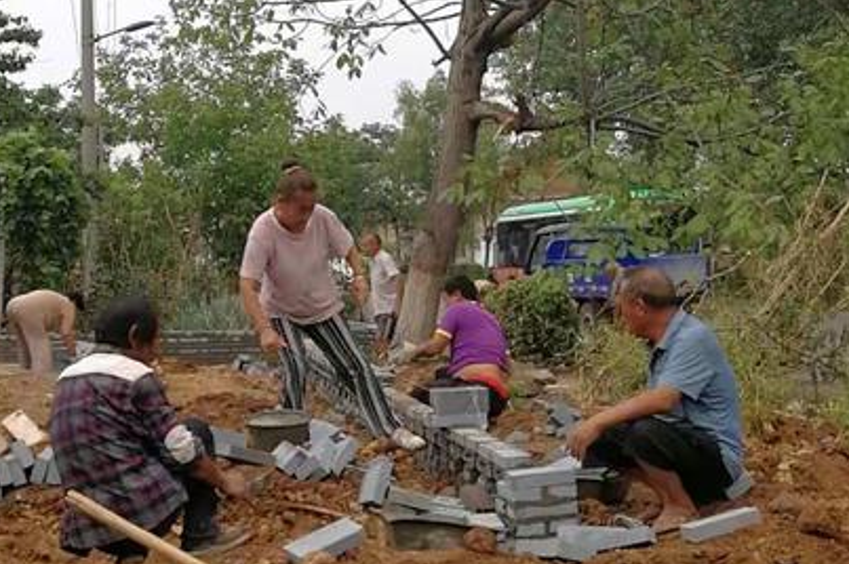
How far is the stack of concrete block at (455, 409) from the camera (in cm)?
572.7
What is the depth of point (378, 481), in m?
4.848
